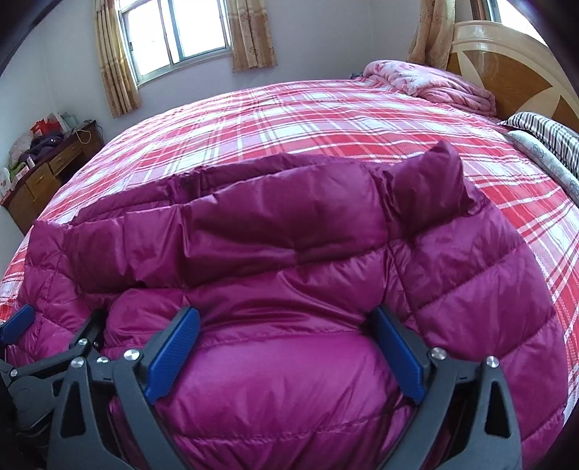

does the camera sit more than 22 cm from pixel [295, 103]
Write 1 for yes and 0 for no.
1

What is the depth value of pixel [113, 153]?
Around 55.0 cm.

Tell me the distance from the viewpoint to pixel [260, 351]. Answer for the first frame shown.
Around 9.3 cm.

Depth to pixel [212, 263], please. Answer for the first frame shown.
Around 11.1 cm.

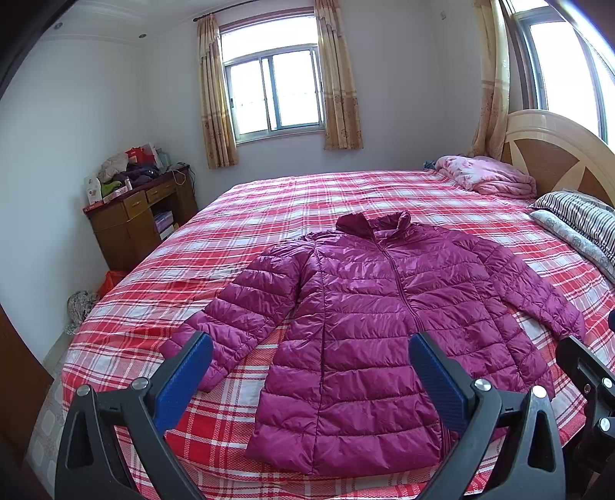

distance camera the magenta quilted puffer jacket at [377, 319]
Around 36.0 cm.

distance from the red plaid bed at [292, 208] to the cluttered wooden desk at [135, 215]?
Around 148.6 cm.

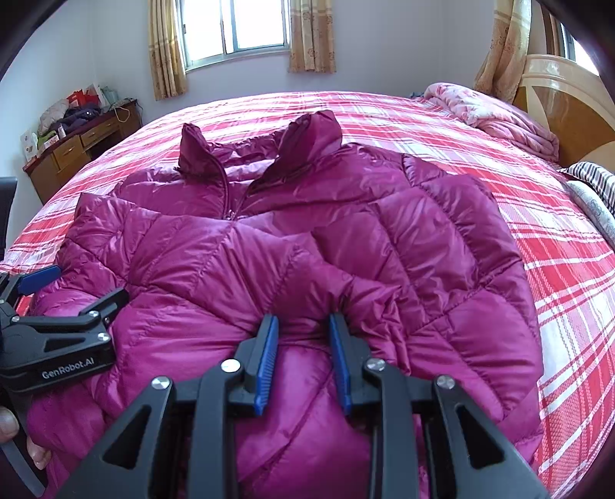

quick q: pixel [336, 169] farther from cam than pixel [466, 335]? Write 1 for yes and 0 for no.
1

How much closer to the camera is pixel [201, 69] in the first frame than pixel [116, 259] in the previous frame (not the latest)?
23.7 cm.

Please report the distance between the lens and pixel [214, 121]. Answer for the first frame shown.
Around 47.1 cm.

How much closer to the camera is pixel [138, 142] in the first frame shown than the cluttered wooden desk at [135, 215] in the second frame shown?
98.7 cm.

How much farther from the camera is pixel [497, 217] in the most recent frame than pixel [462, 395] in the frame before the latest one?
6.2 cm.

